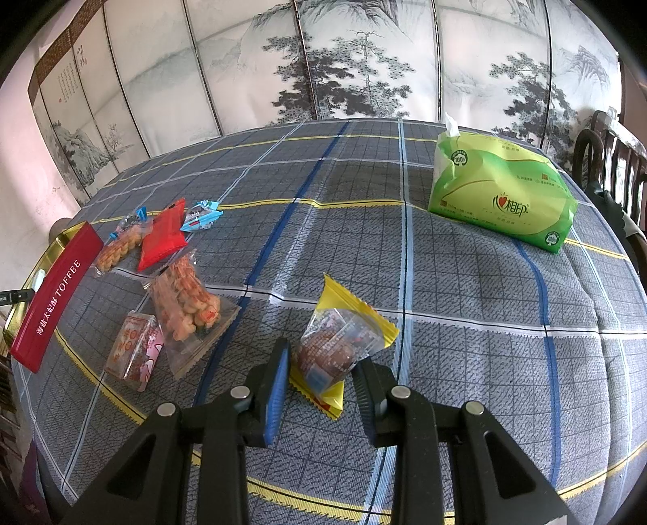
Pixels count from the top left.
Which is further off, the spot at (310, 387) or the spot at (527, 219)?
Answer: spot at (527, 219)
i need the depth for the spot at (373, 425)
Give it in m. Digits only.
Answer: 0.066
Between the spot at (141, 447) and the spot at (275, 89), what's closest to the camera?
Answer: spot at (141, 447)
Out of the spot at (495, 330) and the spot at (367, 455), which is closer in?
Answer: spot at (367, 455)
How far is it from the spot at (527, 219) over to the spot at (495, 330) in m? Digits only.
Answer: 0.099
